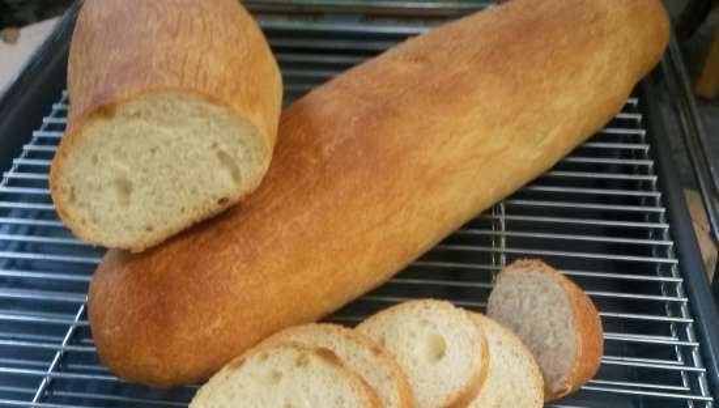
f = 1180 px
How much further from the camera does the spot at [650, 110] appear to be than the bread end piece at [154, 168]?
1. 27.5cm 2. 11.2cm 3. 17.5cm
3
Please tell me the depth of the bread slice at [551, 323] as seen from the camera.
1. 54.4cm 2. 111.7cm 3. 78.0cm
1
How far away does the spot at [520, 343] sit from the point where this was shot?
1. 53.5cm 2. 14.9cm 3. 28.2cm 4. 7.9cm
1
